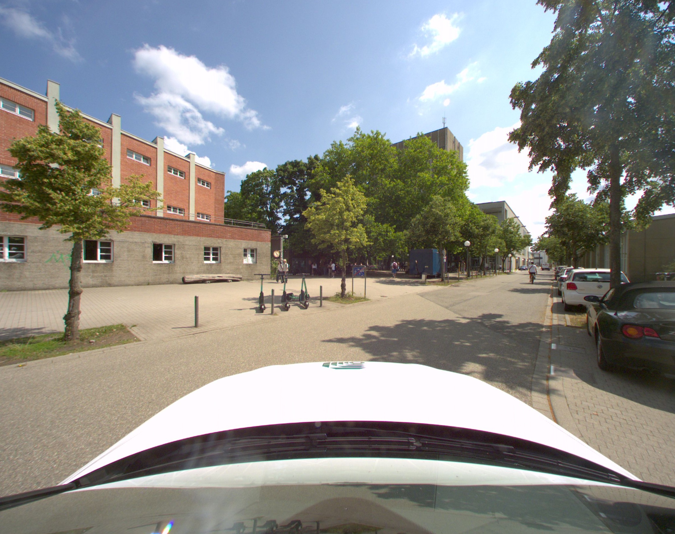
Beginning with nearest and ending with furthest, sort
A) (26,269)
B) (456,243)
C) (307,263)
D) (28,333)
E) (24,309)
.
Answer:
(28,333)
(24,309)
(26,269)
(456,243)
(307,263)

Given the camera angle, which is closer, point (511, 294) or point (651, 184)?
point (651, 184)

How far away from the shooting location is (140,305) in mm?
9409

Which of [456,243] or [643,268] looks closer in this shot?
[643,268]

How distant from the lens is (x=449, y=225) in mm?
21118

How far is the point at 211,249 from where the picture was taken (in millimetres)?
18443

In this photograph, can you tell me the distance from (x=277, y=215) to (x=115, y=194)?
33.7 metres

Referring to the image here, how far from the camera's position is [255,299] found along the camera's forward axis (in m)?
11.3

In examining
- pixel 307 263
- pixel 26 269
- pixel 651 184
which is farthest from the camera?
pixel 307 263

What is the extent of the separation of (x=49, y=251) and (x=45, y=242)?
0.42 m

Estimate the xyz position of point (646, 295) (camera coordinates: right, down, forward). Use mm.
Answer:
(4495, 415, 3732)

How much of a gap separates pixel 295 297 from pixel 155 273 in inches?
405

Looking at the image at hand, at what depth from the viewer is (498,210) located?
7551 cm

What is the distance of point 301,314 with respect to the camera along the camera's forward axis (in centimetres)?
866

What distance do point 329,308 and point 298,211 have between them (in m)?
27.4

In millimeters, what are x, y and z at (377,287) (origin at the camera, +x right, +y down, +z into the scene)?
(2767, 1411, 18001)

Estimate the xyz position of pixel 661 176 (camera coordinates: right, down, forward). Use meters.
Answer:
(8.15, -2.26, 6.40)

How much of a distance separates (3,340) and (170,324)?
2.83 metres

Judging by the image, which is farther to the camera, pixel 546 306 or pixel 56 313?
pixel 546 306

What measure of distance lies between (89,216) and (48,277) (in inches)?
447

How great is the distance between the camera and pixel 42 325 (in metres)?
6.46

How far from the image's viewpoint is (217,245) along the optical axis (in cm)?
1851

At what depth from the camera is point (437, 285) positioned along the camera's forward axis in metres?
20.9
